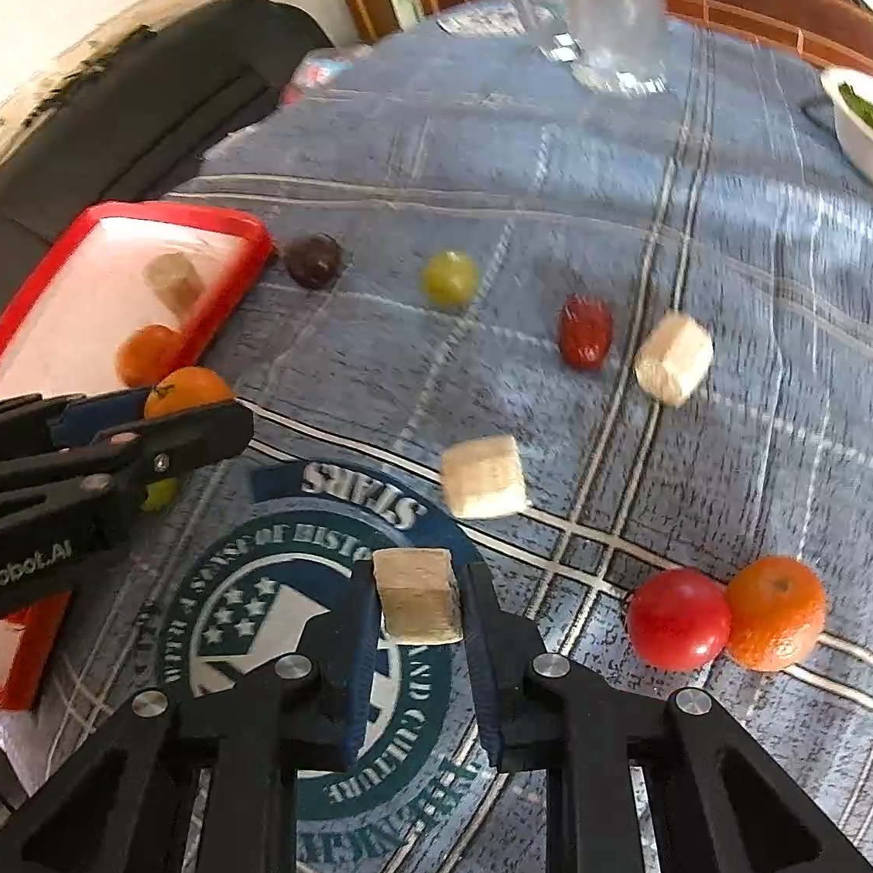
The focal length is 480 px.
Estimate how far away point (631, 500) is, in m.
0.150
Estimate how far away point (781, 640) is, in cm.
9.5
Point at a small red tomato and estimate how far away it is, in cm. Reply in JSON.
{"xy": [676, 614], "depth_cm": 10.8}
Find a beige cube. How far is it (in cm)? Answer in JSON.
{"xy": [419, 593], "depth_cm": 10.9}
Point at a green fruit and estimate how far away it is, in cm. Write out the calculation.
Location: (449, 279)
Edge pixels: (422, 272), (478, 286)
Apparent size = √((478 − 422)² + (286 − 272)²) = 58 px
Real size ≈ 2.4 cm
Distance from the camera = focal length × real size / apparent size = 480 × 2.4 / 58 = 19.9 cm
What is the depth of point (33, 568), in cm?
6.6
